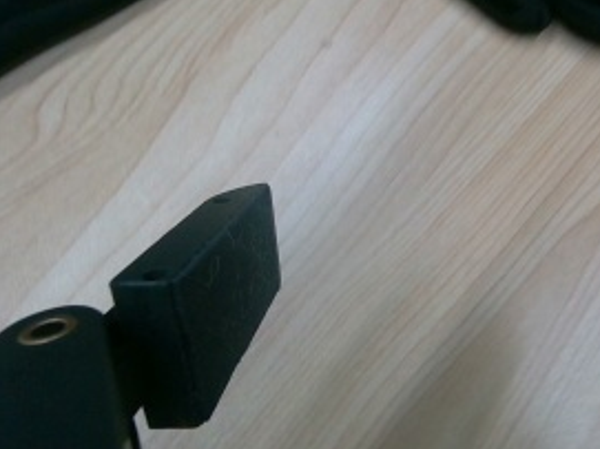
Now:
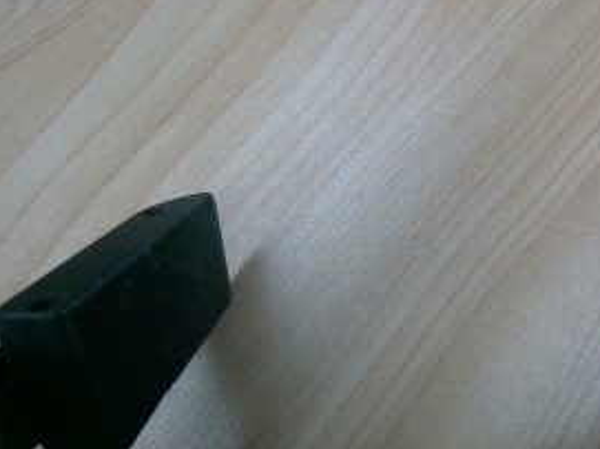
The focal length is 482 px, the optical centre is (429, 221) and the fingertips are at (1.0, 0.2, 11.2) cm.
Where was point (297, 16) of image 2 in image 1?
[276, 162]
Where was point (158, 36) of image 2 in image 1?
[160, 173]
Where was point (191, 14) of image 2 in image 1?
[188, 154]
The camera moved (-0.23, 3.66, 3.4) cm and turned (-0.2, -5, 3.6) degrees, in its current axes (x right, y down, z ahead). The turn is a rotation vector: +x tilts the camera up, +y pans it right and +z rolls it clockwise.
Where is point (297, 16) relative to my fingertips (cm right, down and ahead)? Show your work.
In image 1: (276, 162)
Lens distortion: small
With the camera's turn undone = (276, 162) rotated by (0.2, 5, -3.6) degrees = (318, 170)
Parallax in y = 170 - 16 = 154 px
Pixels from centre = 170 - 221 = -51 px
Depth = (focal length * move down - pixels from centre * move ahead) / parallax = (482 * 3.66 - (-51) * 3.4) / 154 = (1764.12 - (-173.4)) / 154 = 1937.52 / 154 = 12.6 cm
Right of the camera = (x - centre x) * depth / focal length = (297 - 429) * 12.6 / 482 = -3.5 cm
Down from the camera = (y - centre y) * depth / focal length = (16 - 221) * 12.6 / 482 = -5.4 cm
From the fingertips = (right, down, depth) - fingertips = (-3.5, -5.4, 12.6) - (1.0, 0.2, 11.2) = (-4.5, -5.6, 1.4) cm
Is that point where the fingertips would close? no
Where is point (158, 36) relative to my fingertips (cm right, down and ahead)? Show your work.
In image 1: (160, 173)
Lens distortion: small
With the camera's turn undone = (160, 173) rotated by (0.2, 5, -3.6) degrees = (210, 188)
Parallax in y = 188 - 36 = 152 px
Pixels from centre = 188 - 221 = -33 px
Depth = (focal length * move down - pixels from centre * move ahead) / parallax = (482 * 3.66 - (-33) * 3.4) / 152 = (1764.12 - (-112.2)) / 152 = 1876.32 / 152 = 12.3 cm
Right of the camera = (x - centre x) * depth / focal length = (158 - 429) * 12.3 / 482 = -6.9 cm
Down from the camera = (y - centre y) * depth / focal length = (36 - 221) * 12.3 / 482 = -4.7 cm
From the fingertips = (right, down, depth) - fingertips = (-6.9, -4.7, 12.3) - (1.0, 0.2, 11.2) = (-7.9, -4.9, 1.1) cm
Is that point where the fingertips would close? no
